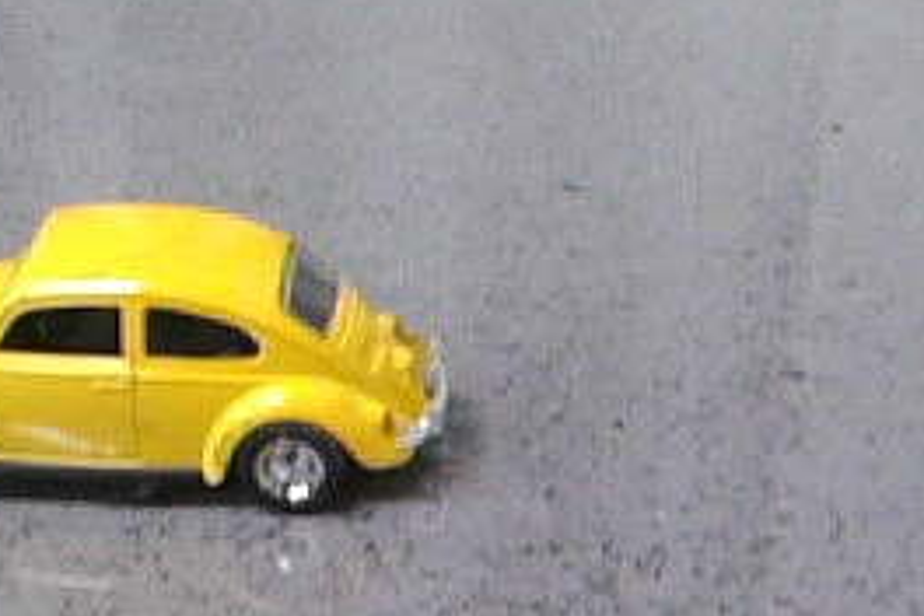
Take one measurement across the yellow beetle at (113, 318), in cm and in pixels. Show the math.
Real size ≈ 4.6 cm
Opposite edges: (108, 468), (117, 206)
Apparent size = √((117 − 108)² + (468 − 206)²) = 262 px
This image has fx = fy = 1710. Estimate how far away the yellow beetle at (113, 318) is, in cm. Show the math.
Depth = focal length × real size ÷ apparent size = 1710 × 4.6 ÷ 262 = 30.0 cm
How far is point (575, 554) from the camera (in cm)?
28.1
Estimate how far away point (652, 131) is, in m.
0.463
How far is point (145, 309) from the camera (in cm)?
27.8
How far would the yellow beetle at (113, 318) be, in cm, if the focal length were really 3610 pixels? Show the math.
Depth = focal length × real size ÷ apparent size = 3610 × 4.6 ÷ 262 = 63.4 cm
